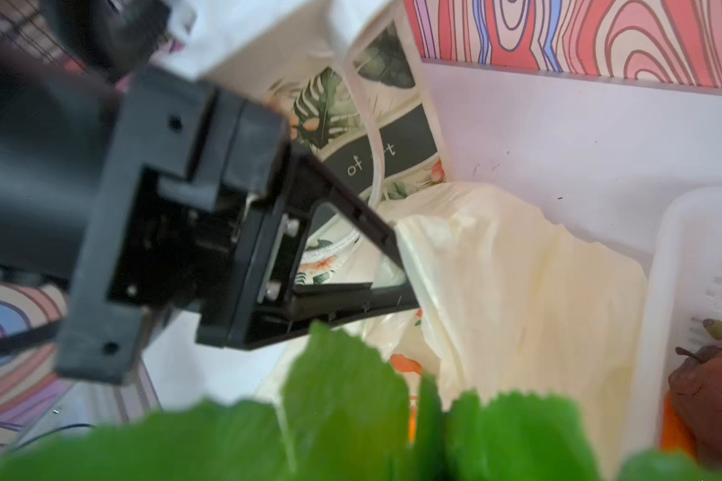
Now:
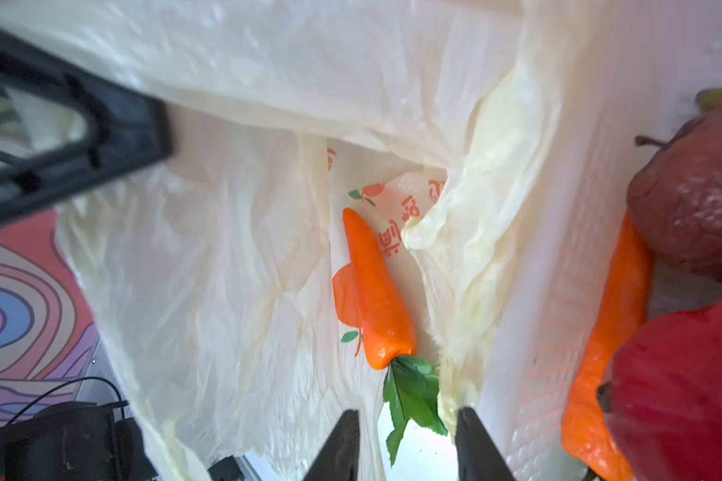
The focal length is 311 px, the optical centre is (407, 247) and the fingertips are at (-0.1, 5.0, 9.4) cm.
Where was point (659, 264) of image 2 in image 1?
[701, 448]
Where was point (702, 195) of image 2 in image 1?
out of view
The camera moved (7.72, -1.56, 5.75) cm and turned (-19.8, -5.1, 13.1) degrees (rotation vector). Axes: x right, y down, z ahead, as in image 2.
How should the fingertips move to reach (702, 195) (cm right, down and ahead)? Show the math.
Same point in image 1: out of view, so can't triangulate
Depth by eye ≈ 13.1 cm
Right of the camera = (x − centre x) × depth ÷ focal length = (702 − 407) × 13.1 ÷ 311 = 12.4 cm
Down from the camera = (y − centre y) × depth ÷ focal length = (195 − 247) × 13.1 ÷ 311 = -2.2 cm
Offset = (right, down, depth) − fingertips = (12.4, -2.2, 13.1) − (-0.1, 5.0, 9.4) = (12.5, -7.2, 3.7) cm
Would closing now pinch that exact spot? no
